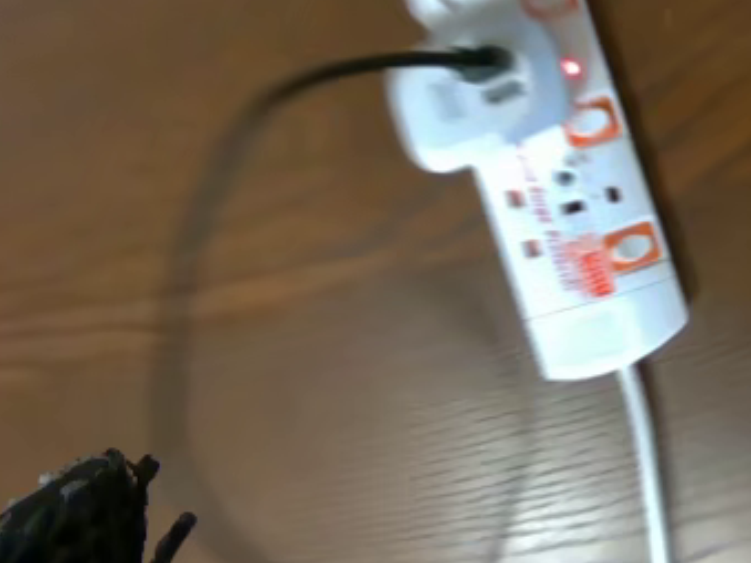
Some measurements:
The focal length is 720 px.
Camera view: the white adapter @ x=537, y=131 left or right of the gripper? Use a full sentence. To reach the white adapter @ x=537, y=131, the hand has to go right.
After going 100 millimeters forward, am I still short of the white adapter @ x=537, y=131? Yep.
